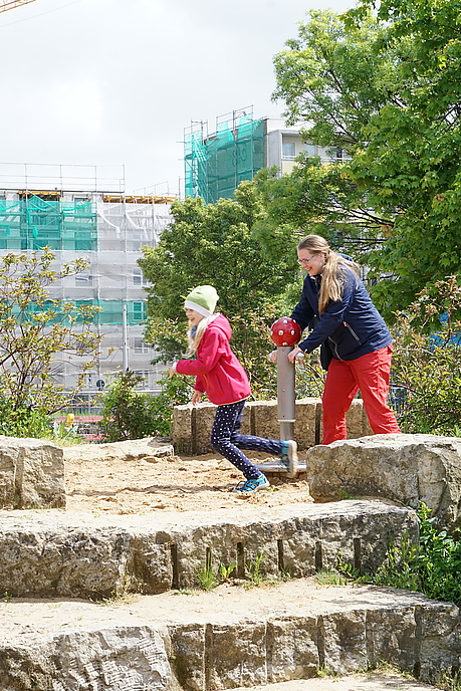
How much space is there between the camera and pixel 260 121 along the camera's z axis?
49545 millimetres

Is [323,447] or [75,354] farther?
[75,354]

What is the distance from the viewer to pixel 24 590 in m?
3.85

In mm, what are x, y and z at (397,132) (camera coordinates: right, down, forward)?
(2959, -3789, 15764)

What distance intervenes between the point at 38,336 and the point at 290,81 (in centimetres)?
1815

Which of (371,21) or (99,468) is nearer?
(99,468)

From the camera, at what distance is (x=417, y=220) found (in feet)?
50.0

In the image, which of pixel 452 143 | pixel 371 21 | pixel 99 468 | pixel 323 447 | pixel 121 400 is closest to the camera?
pixel 323 447

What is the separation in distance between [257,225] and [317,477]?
21.7 metres

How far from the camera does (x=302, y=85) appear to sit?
2577cm

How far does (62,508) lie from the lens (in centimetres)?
483

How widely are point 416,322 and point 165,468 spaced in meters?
5.50

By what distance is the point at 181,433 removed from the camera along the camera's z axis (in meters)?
7.82

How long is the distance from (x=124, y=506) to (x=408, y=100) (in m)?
13.7

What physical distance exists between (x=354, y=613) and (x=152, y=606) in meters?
0.86

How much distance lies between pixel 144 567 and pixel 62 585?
1.20 feet

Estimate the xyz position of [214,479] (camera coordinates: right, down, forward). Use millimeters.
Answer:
(-116, 964, 6378)

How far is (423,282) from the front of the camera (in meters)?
15.3

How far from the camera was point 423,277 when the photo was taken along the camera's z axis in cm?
1527

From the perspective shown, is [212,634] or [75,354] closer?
[212,634]

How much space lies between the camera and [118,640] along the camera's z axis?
3343 mm

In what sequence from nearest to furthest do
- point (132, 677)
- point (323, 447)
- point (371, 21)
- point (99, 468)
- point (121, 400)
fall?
point (132, 677)
point (323, 447)
point (99, 468)
point (121, 400)
point (371, 21)

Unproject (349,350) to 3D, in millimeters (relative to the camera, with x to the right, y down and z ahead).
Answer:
(752, 29, 5631)
